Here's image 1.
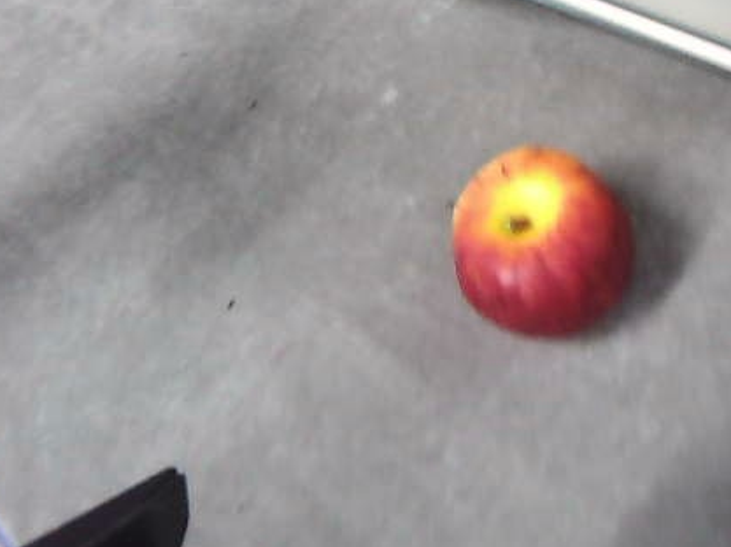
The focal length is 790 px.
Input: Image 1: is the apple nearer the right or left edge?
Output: right
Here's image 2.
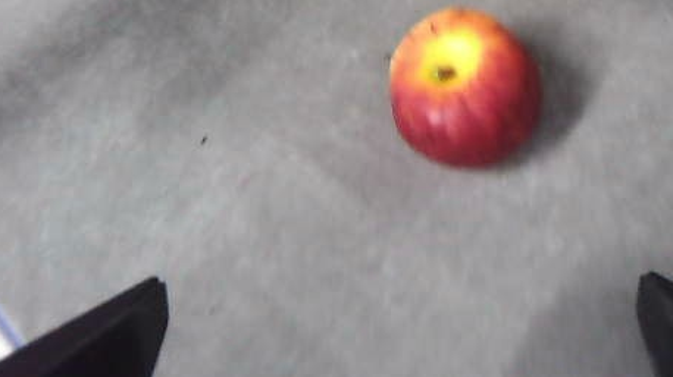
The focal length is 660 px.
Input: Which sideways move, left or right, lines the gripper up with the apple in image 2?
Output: right
